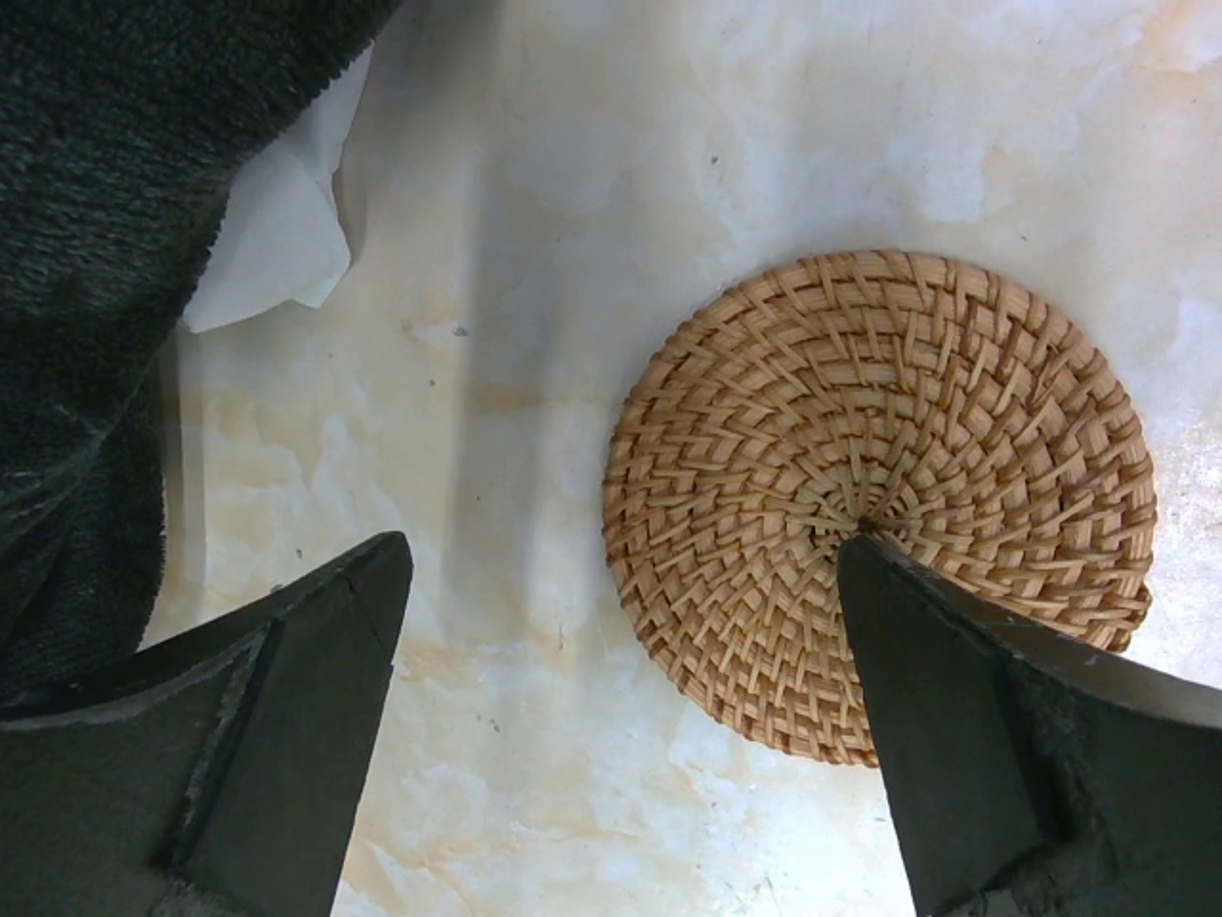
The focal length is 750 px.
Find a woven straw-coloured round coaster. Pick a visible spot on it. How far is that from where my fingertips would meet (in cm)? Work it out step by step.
Where the fingertips would meet: at (625, 556), depth ≈ 14.9 cm
Woven straw-coloured round coaster: at (909, 396), depth ≈ 14.3 cm
Ahead = object depth − fingertip depth = 14.3 − 14.9 = -0.6 cm
Right of the fingertips ≈ 5.5 cm
Down from the fingertips ≈ -3.1 cm
Distance = √(ahead² + right² + down²) = √((-0.6)² + 5.5² + (-3.1)²) = 6.3 cm
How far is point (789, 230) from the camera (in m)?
0.15
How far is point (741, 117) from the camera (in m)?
0.15
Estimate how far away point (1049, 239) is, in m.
0.14
